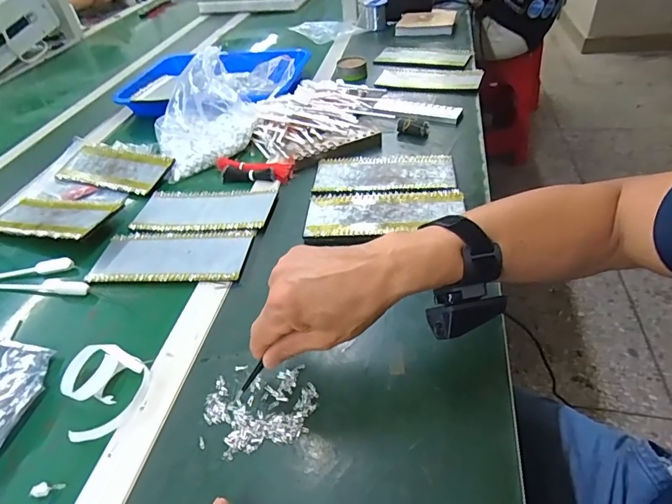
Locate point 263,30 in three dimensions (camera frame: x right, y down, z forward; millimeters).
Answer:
(-232, -706, 1374)

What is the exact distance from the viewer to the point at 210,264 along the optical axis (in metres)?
0.522

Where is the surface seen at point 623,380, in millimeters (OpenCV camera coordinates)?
(754, 337, 1130)

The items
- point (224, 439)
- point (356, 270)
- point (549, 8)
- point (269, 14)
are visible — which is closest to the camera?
point (356, 270)

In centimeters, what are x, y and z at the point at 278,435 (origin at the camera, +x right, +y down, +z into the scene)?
(-4.8, 15.5, 36.4)

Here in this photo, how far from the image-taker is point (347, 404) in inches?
15.05

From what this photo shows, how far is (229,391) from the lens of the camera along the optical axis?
1.312ft

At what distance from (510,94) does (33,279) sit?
6.156 ft

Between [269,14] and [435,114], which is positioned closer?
[435,114]

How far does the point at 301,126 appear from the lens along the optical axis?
71.0 centimetres

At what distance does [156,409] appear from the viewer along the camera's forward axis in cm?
38.9

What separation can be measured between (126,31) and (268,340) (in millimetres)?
1628

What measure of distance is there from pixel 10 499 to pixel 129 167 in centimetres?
48.7

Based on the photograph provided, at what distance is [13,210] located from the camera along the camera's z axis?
64.7 cm

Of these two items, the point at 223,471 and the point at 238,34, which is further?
the point at 238,34

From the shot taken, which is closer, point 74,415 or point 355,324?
point 355,324

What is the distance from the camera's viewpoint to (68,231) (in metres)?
0.559

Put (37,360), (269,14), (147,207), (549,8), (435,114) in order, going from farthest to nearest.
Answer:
(549,8) > (269,14) > (435,114) > (147,207) > (37,360)

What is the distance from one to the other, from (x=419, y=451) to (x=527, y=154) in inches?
73.91

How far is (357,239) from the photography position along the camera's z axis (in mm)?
521

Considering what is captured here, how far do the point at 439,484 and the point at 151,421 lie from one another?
0.818ft

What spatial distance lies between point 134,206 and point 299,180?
0.792 feet

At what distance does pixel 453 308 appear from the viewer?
1.167ft
